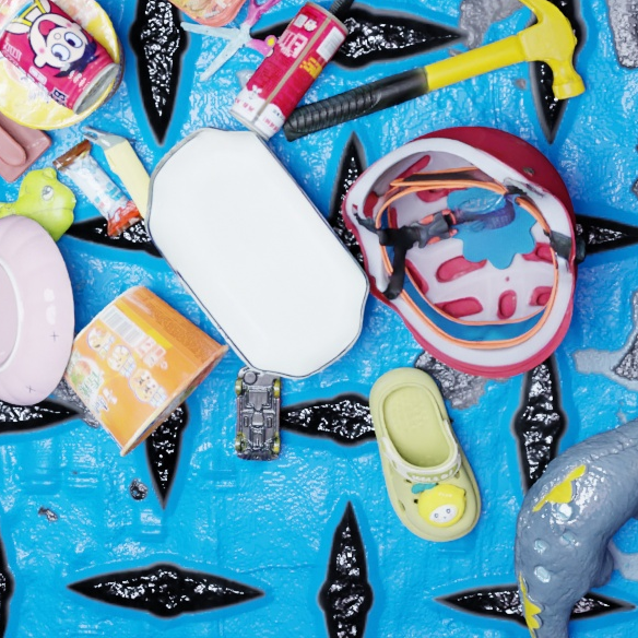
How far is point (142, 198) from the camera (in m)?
1.024
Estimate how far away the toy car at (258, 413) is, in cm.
105.7
